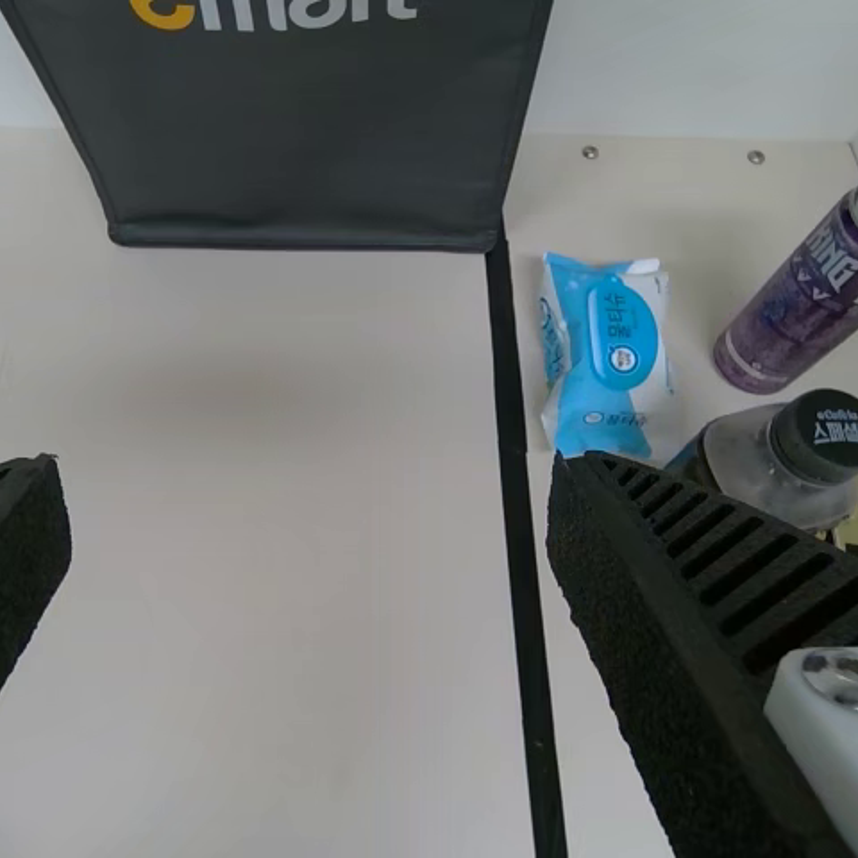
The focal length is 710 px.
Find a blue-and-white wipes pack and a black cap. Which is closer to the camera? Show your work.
Blue-and-white wipes pack: pixel (605, 354), depth ~ 43.6 cm
Black cap: pixel (826, 437), depth ~ 29.3 cm
Depths: 29.3 < 43.6
Closer: black cap
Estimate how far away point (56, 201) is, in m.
0.561
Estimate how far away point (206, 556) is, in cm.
44.0
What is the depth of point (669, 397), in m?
0.440
